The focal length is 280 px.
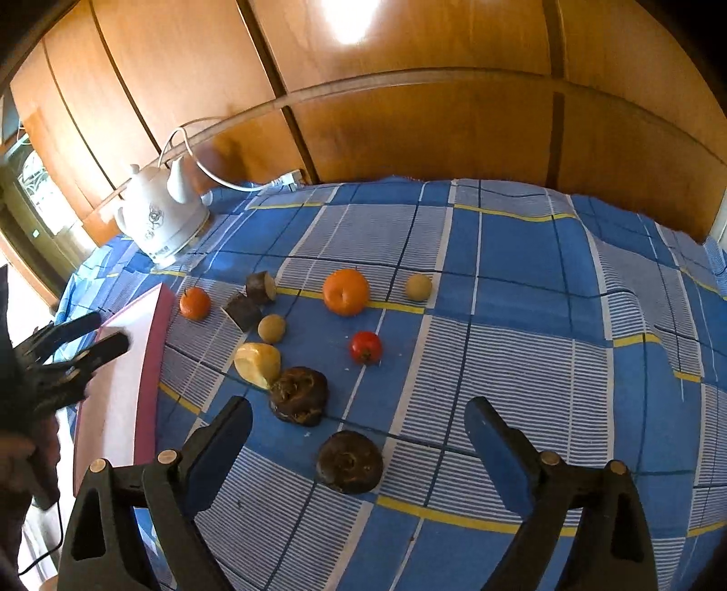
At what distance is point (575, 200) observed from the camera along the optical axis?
0.273m

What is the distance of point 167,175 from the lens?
1.157ft

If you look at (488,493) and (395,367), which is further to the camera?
(395,367)

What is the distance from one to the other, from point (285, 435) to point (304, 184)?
0.416m

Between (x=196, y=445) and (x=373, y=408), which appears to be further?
(x=373, y=408)

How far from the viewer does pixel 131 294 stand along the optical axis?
408 mm

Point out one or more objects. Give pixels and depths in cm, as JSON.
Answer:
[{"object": "blue checked tablecloth", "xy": [522, 318], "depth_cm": 20.9}, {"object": "cut dark stub", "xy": [261, 287], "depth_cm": 26.9}, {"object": "small red fruit", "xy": [365, 346], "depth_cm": 21.2}]

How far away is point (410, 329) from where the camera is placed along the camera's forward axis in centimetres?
23.4

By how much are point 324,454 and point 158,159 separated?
0.737m

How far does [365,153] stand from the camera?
14.89 inches

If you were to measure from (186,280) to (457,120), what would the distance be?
444 millimetres

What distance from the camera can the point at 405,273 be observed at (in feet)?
0.882

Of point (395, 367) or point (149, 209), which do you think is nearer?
point (395, 367)

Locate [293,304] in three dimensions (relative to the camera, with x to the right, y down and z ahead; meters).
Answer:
(-0.066, -0.013, 0.281)

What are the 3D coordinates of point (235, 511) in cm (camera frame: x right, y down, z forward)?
(-9.7, 15.4, 16.7)

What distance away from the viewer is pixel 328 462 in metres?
0.164

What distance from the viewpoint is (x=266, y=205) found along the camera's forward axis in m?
0.424

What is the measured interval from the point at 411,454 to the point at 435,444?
0.73 inches
